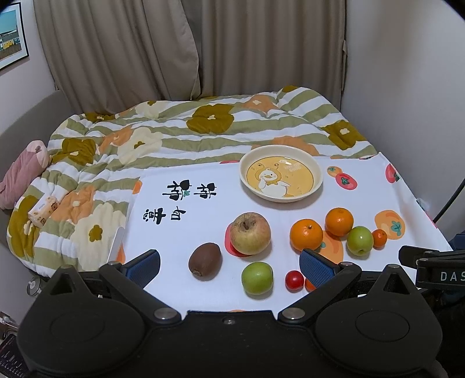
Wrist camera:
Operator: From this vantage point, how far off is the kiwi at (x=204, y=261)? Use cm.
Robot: 34.5 centimetres
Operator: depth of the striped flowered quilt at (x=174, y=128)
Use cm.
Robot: 107.5 centimetres
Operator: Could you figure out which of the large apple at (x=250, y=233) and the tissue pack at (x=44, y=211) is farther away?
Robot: the tissue pack
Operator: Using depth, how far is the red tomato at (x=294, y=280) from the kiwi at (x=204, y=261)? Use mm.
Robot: 149 millimetres
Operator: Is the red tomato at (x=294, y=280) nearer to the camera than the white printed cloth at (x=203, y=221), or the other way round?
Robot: the red tomato
